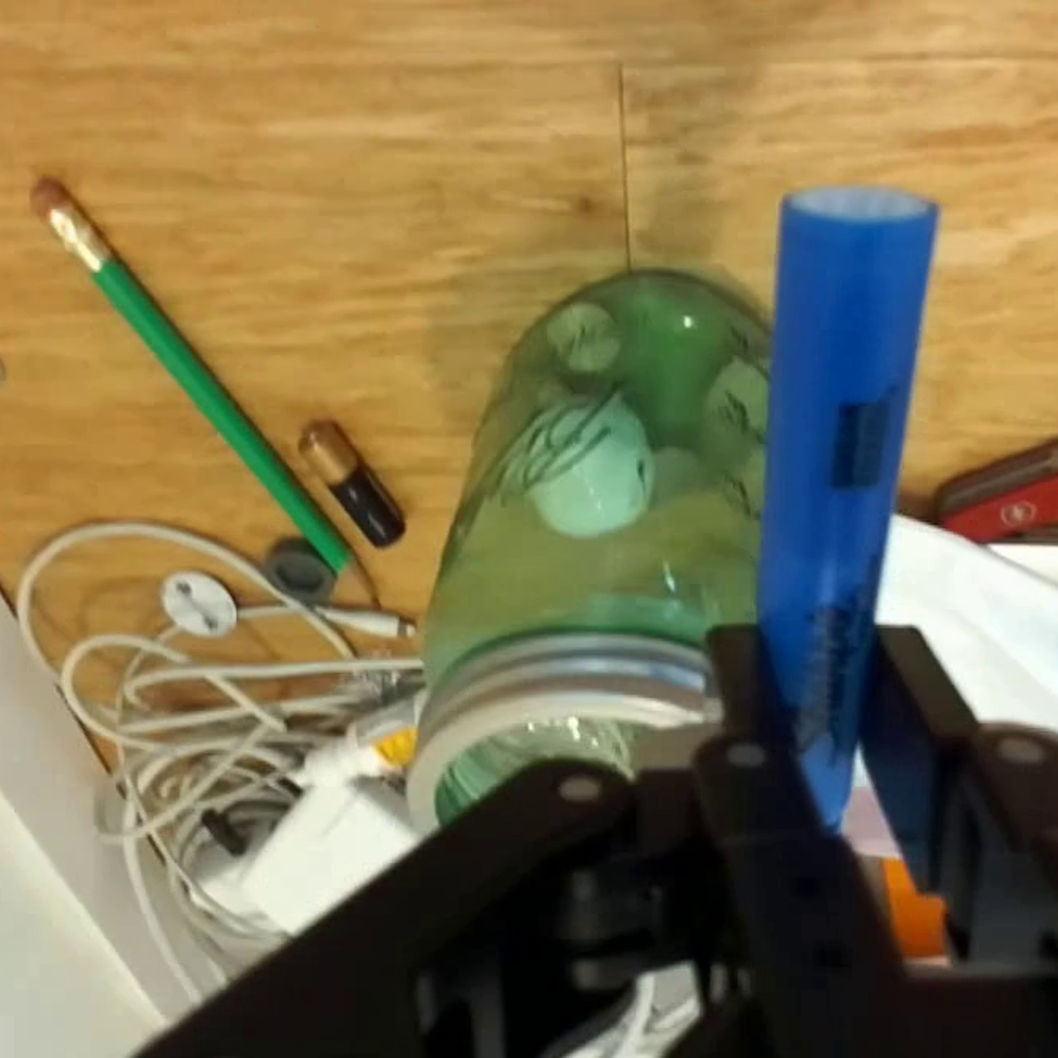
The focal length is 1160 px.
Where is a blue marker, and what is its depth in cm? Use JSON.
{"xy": [855, 227], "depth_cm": 12.7}
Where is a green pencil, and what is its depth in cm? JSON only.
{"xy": [59, 211], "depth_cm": 33.6}
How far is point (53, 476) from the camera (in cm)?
41.9
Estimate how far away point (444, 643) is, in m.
0.254
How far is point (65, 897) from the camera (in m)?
0.528
